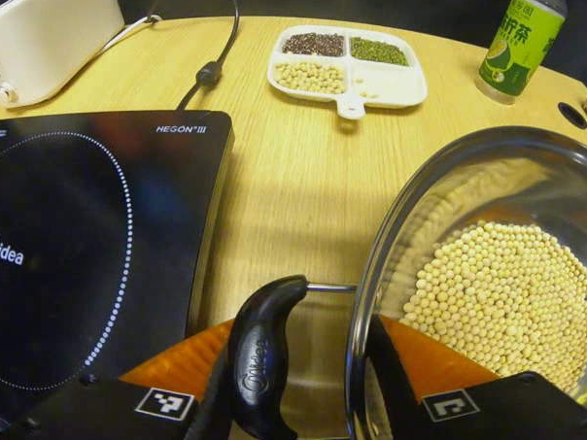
Q1. Measured from the camera, is the pot located at (554,178) farther than the induction cooktop located at (68,245)?
Options: Yes | No
A1. Yes

Q2. Measured from the camera, is the point at (307,167) farther than the point at (230,268)?
Options: Yes | No
A2. Yes

Q3. Measured from the camera, is the point at (558,167) farther than the point at (376,43)?
Options: Yes | No
A3. No

Q4. Measured from the camera, is the point at (84,323) farther than the point at (144,387)?
Options: No | Yes
A4. Yes

Q5. What distance is there between the pot located at (554,178) and the induction cooktop located at (68,245)?
Options: 12.6 inches | 23.5 inches
A5. 12.6 inches

Q6. Quick one: depth of the point at (335,138)?
Options: 9.5 inches | 4.5 inches
A6. 9.5 inches

Q7. Now find how far the point at (84,323) is from the point at (376,43).
Options: 15.7 inches | 23.3 inches
A7. 15.7 inches

